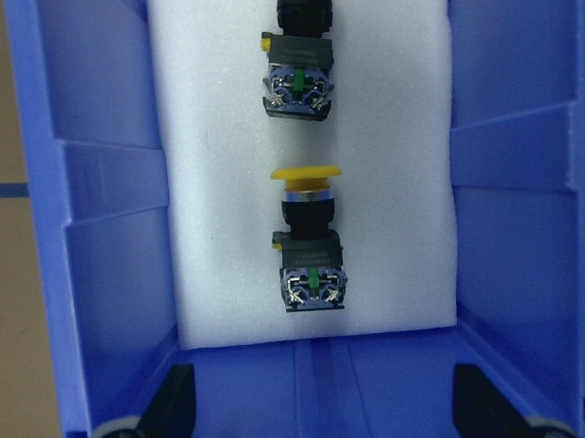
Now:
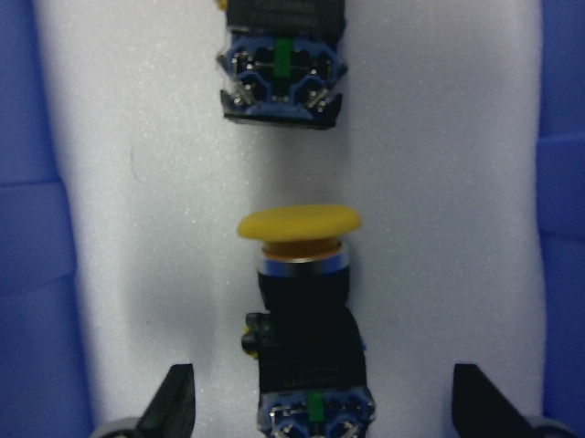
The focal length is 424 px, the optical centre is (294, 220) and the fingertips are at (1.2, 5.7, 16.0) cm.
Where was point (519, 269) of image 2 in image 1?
[440, 209]
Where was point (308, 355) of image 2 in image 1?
[310, 247]
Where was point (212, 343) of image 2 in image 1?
[251, 251]
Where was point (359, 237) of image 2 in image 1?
[342, 188]
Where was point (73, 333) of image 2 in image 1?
[166, 243]
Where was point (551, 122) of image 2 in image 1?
[458, 119]
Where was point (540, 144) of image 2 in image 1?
[452, 132]
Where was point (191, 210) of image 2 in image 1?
[240, 168]
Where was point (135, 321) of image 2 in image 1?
[204, 237]
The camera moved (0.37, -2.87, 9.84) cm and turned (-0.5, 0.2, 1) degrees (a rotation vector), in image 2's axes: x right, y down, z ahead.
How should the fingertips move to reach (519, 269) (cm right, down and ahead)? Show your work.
Same point in image 1: (440, 209)
Lens distortion: small
Without the rotation = (440, 209) rotated by (0.5, -0.2, -1) degrees = (438, 203)
Parallax in x = 438 − 519 = -81 px
Pixels from centre = 438 − 294 = 144 px
Depth = (focal length × move right − pixels from centre × move ahead) / parallax = (424 × 0.37 − 144 × 9.84) / (-81) = (156.88 − 1416.96) / (-81) = -1260.08 / (-81) = 15.6 cm
Right of the camera = (x − centre x) × depth / focal length = (519 − 294) × 15.6 / 424 = 8.3 cm
Down from the camera = (y − centre y) × depth / focal length = (269 − 220) × 15.6 / 424 = 1.8 cm
From the fingertips = (right, down, depth) − fingertips = (8.3, 1.8, 15.6) − (1.2, 5.7, 16.0) = (7.1, -3.9, -0.4) cm
Between the fingers? no
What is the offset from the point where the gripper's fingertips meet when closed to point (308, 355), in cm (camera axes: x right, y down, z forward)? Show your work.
Same point in image 1: (310, 247)
Lens distortion: small
Without the rotation = (310, 247) rotated by (0.5, -0.2, -1) degrees = (309, 243)
Parallax in y = 243 − 355 = -112 px
Pixels from centre = 243 − 220 = 23 px
Depth = (focal length × move down − pixels from centre × move ahead) / parallax = (424 × (-2.87) − 23 × 9.84) / (-112) = (-1216.88 − 226.32) / (-112) = -1443.2 / (-112) = 12.9 cm
Right of the camera = (x − centre x) × depth / focal length = (308 − 294) × 12.9 / 424 = 0.4 cm
Down from the camera = (y − centre y) × depth / focal length = (355 − 220) × 12.9 / 424 = 4.1 cm
From the fingertips = (right, down, depth) − fingertips = (0.4, 4.1, 12.9) − (1.2, 5.7, 16.0) = (-0.8, -1.6, -3.1) cm
Between the fingers? no
